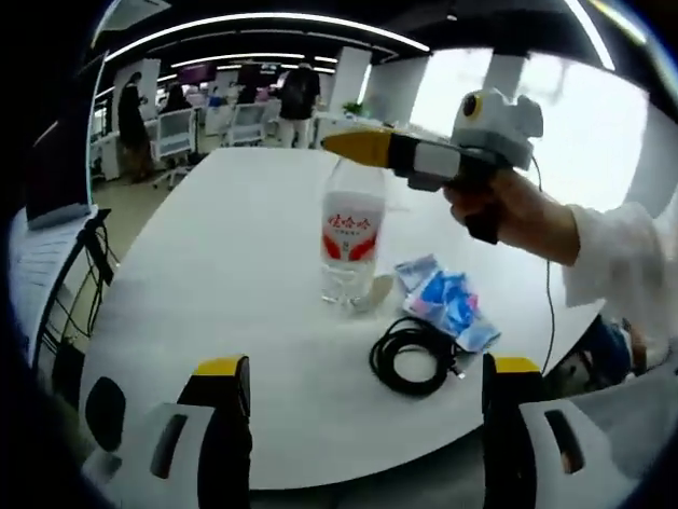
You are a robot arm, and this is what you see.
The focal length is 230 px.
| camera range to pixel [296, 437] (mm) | 183 |
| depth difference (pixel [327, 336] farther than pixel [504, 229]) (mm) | 113 |
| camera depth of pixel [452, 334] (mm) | 288 |
